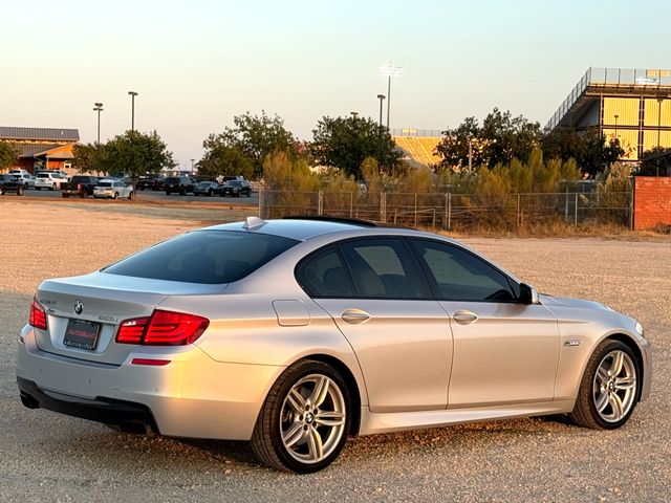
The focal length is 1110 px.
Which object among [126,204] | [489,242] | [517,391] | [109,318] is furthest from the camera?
[126,204]

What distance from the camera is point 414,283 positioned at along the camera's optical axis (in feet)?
24.3

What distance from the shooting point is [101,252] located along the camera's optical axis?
25406 mm

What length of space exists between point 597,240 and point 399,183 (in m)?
8.22

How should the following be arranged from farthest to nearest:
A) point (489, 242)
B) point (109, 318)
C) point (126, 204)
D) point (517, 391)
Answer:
point (126, 204) → point (489, 242) → point (517, 391) → point (109, 318)

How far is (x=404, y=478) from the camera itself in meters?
6.67

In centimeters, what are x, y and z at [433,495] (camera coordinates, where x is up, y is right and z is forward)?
(-138, 56, 630)

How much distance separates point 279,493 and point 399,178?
37.1 metres

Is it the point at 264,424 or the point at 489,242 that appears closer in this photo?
the point at 264,424

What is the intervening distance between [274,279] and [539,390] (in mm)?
2284

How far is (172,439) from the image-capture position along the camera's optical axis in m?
7.43

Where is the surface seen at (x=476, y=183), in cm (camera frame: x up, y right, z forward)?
(253, 528, 4156)

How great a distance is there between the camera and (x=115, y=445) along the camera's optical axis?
725 cm

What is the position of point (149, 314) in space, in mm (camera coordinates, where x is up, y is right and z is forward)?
(-357, -1048, 6254)

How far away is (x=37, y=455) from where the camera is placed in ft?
22.7

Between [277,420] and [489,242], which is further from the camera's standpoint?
[489,242]

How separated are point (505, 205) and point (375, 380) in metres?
34.3

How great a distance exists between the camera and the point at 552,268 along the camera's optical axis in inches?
931

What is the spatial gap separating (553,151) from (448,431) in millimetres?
61510

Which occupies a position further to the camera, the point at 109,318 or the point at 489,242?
the point at 489,242

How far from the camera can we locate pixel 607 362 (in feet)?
27.6

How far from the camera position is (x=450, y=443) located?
7691 millimetres

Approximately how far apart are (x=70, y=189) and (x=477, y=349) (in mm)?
67271
